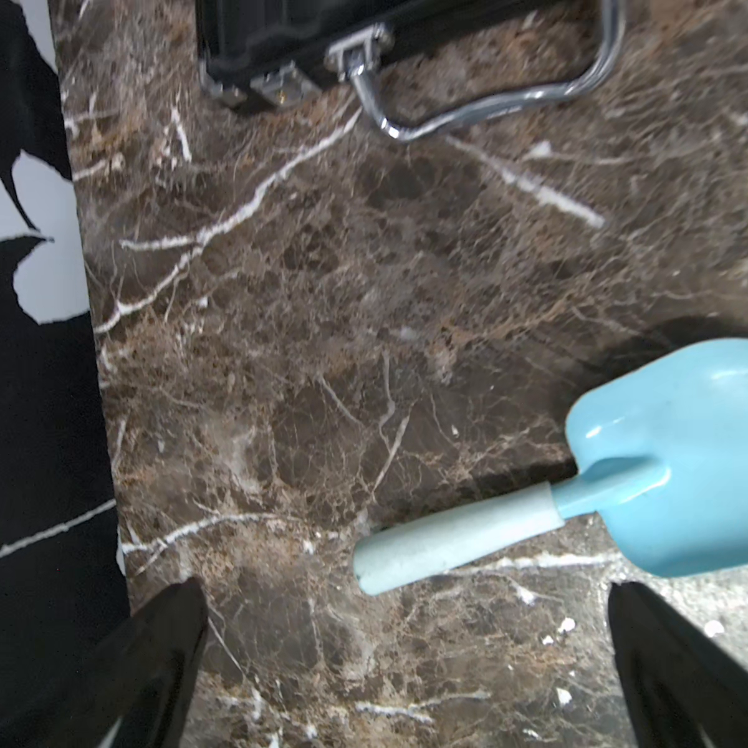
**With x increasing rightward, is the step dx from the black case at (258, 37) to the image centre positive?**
Yes

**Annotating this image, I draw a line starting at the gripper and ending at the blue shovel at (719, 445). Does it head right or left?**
Right

